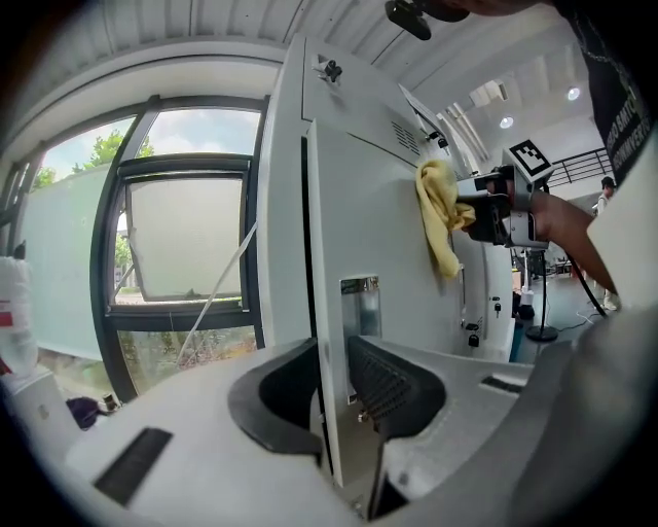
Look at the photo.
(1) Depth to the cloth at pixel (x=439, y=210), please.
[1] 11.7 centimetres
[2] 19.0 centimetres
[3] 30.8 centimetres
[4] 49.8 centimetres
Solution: 2
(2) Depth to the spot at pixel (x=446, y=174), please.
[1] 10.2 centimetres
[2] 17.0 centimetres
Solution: 2
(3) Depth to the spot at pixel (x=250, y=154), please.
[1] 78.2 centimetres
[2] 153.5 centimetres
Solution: 1
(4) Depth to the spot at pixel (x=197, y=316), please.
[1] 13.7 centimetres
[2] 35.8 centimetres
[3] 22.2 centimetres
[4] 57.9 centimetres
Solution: 4
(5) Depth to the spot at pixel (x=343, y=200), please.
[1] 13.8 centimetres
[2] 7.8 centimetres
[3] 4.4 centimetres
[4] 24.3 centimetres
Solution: 1
